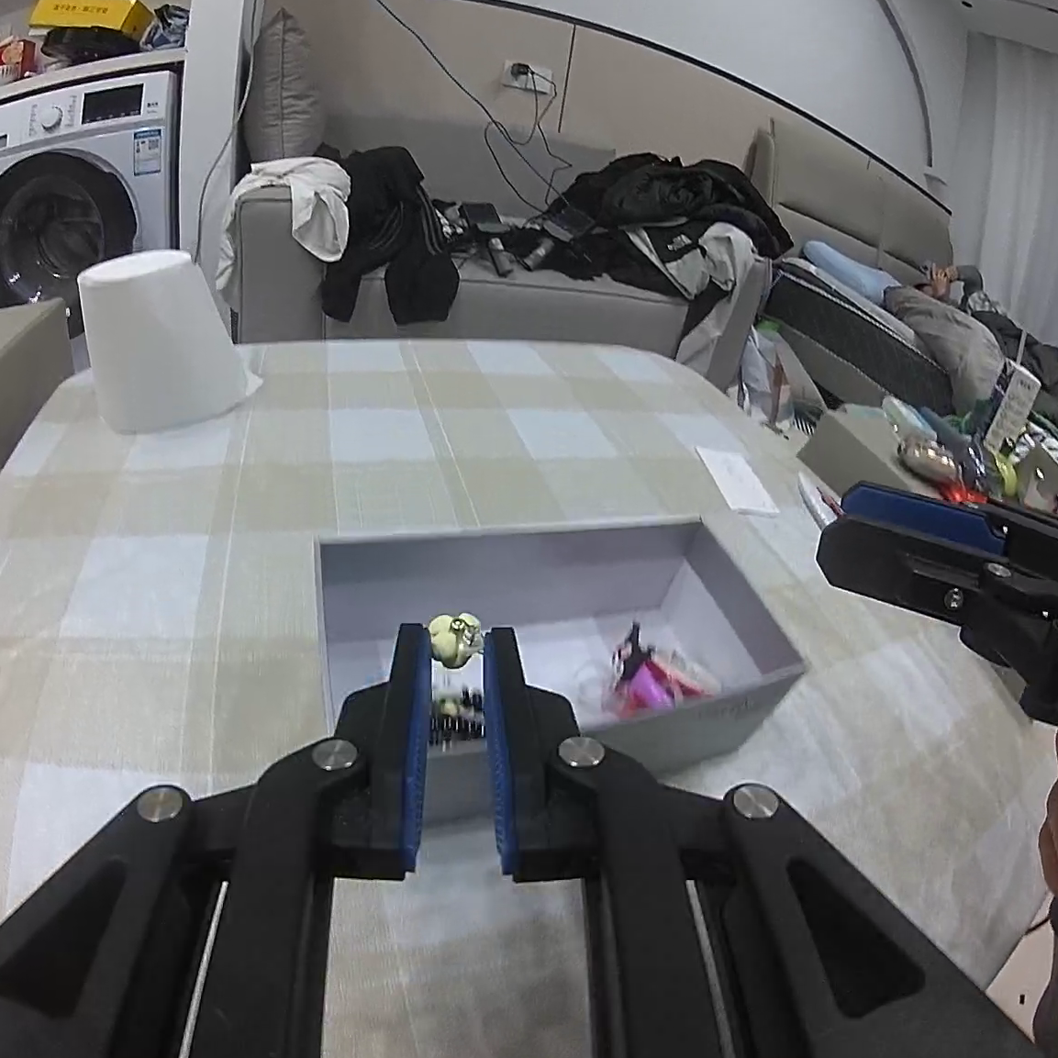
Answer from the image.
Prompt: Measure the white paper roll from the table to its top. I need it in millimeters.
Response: 118

